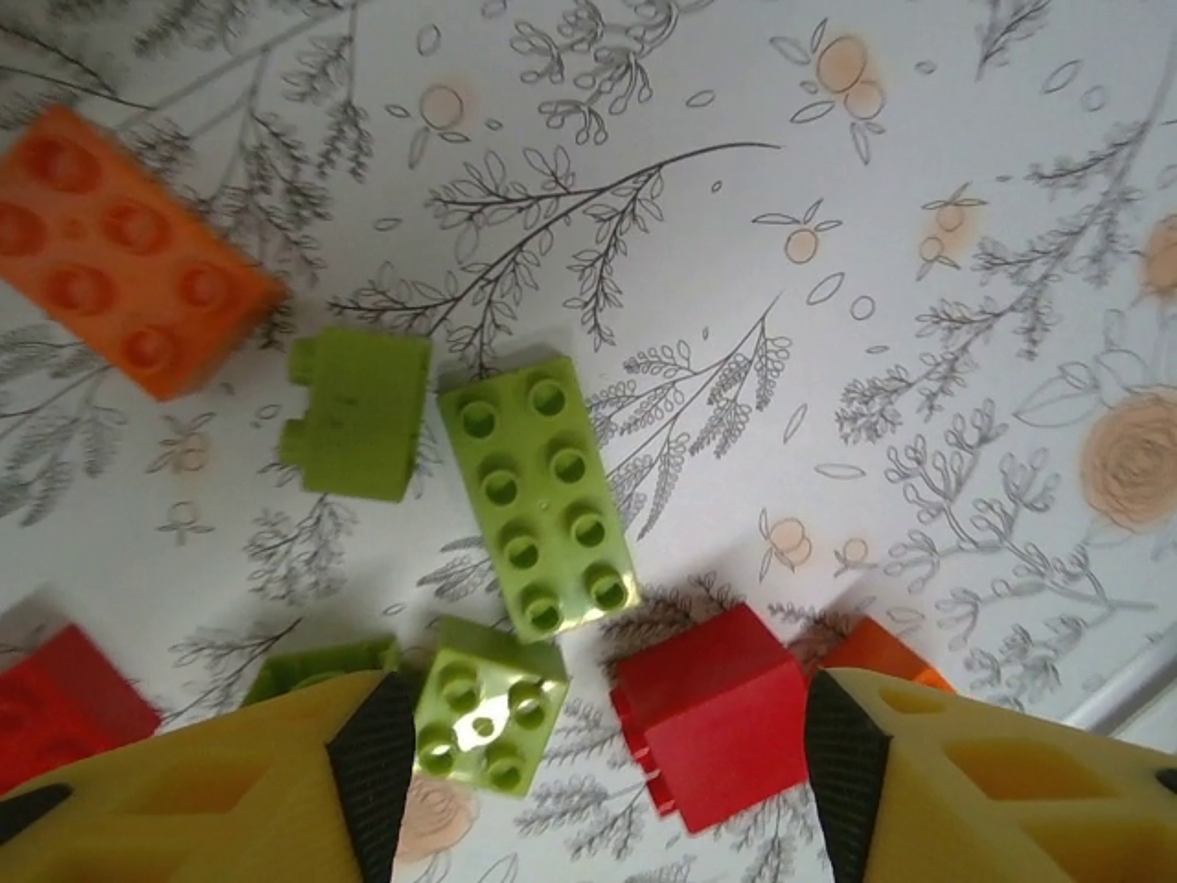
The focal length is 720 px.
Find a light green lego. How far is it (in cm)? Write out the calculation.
Pixel: (521, 427)
Edges: (502, 376), (584, 622)
Span in pixels = √((584 - 502)² + (622 - 376)²) = 259 px
Real span ≈ 6.1 cm
Depth = focal length × real span / span in pixels = 720 × 6.1 / 259 = 17.0 cm
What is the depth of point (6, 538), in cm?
15.8
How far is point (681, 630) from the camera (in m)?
0.188
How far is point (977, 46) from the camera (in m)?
0.171
